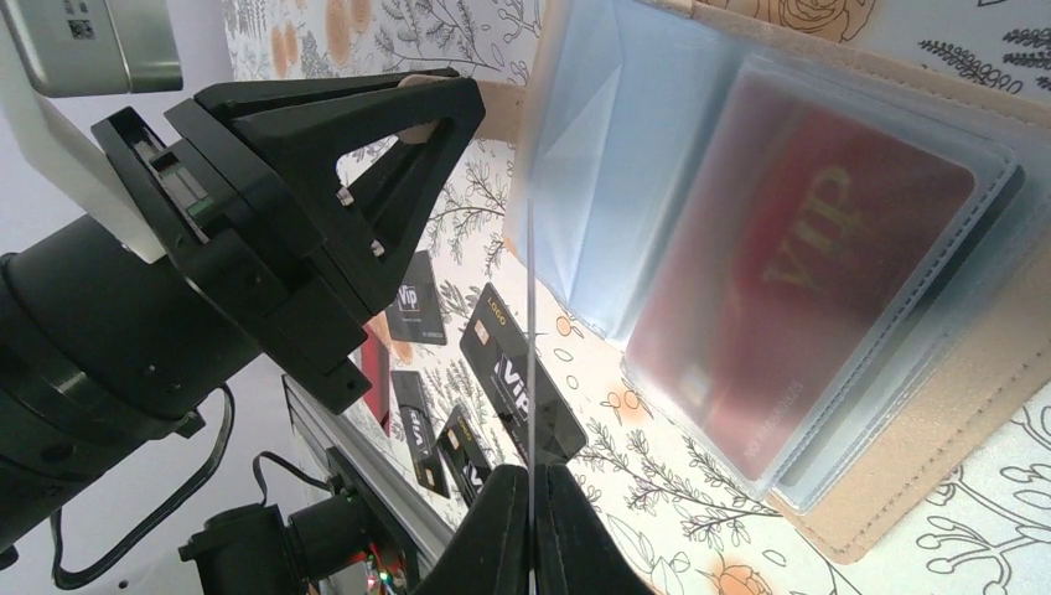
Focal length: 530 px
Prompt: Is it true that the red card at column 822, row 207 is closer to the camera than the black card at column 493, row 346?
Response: yes

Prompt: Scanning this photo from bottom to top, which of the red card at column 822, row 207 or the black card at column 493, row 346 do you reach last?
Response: the red card

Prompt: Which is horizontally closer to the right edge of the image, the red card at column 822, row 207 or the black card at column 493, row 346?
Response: the red card

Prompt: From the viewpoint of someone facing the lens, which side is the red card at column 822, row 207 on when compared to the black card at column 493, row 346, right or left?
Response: left

